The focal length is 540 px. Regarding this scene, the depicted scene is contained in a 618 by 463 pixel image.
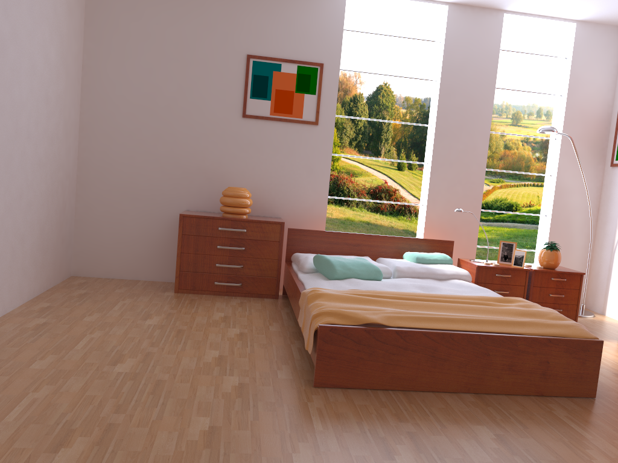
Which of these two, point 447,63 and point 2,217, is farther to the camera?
point 447,63

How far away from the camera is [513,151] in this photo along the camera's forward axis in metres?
6.68

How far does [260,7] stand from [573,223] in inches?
134

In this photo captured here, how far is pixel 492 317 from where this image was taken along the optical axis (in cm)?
277

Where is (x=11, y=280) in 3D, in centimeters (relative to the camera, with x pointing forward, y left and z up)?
(325, 181, -30)

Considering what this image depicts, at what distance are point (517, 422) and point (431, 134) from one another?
9.87ft

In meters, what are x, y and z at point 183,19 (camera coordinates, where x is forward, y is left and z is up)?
(4.36, 1.02, 1.73)

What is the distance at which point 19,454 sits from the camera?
1703 millimetres

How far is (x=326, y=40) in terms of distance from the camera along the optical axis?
14.8ft

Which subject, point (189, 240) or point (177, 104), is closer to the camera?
point (189, 240)

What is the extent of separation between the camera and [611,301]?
15.5ft

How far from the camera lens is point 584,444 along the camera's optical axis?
7.02 feet

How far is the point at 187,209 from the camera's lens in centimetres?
451

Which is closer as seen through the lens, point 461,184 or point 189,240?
point 189,240

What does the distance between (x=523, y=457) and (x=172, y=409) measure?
4.44 ft

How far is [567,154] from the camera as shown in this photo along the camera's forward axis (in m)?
4.88

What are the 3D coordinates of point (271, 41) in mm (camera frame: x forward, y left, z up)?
(4460, 309, 1582)

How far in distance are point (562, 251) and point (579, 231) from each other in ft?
0.80

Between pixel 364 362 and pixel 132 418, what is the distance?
1.05 m

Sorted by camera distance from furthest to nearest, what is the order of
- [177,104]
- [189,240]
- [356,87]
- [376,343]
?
[356,87]
[177,104]
[189,240]
[376,343]

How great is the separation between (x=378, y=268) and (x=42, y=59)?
2625mm

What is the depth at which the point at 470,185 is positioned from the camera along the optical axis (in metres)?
4.80

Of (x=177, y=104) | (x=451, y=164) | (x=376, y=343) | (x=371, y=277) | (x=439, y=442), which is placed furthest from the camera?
(x=451, y=164)
